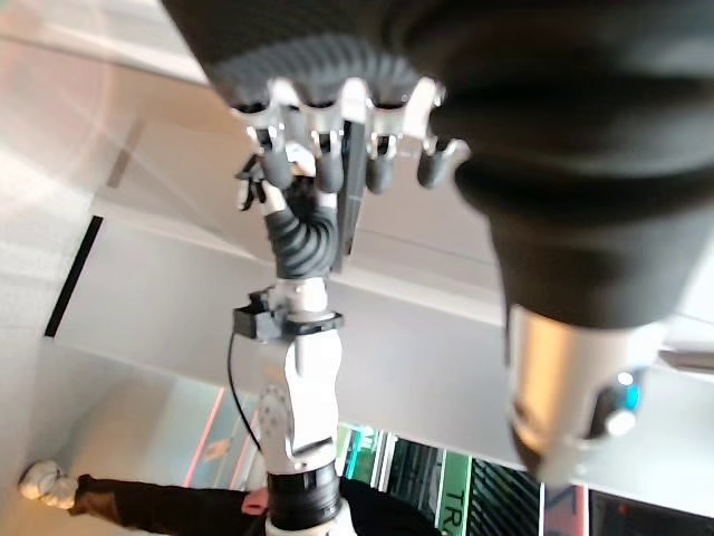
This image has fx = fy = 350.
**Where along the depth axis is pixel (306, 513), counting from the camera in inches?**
~11.7 inches

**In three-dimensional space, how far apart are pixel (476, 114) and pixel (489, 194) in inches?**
~0.6 inches

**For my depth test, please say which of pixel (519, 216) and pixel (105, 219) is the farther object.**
Pixel (105, 219)

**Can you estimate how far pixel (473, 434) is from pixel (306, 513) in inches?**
~27.8 inches

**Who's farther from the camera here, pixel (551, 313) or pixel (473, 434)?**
Pixel (473, 434)

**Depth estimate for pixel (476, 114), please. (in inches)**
~2.4 inches

